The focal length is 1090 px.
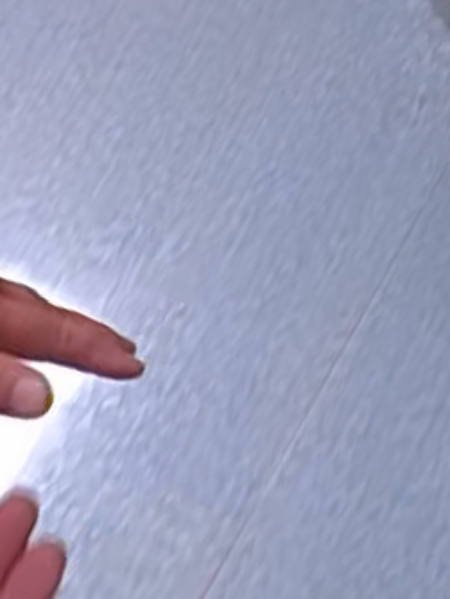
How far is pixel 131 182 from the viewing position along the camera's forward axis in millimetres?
1213

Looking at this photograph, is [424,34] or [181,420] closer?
[181,420]

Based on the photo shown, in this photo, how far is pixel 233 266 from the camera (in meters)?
1.181

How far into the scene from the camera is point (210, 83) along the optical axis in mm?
1232

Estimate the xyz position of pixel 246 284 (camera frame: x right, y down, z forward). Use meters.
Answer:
(0.023, -0.017, 1.178)

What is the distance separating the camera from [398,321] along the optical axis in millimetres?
1145

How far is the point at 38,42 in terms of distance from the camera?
4.170 feet

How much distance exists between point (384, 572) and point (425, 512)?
0.070 meters

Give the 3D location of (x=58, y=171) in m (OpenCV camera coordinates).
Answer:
(-0.188, -0.144, 1.230)

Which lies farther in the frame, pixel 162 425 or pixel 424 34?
pixel 424 34

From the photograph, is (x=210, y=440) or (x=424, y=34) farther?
(x=424, y=34)

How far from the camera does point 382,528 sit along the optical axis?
1.084 metres

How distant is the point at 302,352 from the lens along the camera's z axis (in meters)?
1.149

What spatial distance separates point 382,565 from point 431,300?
266 millimetres

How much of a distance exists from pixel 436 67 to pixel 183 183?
32.1 cm

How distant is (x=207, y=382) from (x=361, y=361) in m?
0.161

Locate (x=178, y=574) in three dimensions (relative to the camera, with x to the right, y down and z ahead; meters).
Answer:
(-0.043, 0.256, 1.080)

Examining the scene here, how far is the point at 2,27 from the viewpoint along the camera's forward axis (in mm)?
1288

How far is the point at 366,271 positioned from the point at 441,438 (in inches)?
7.44

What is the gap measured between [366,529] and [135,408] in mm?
258

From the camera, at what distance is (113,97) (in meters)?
1.243
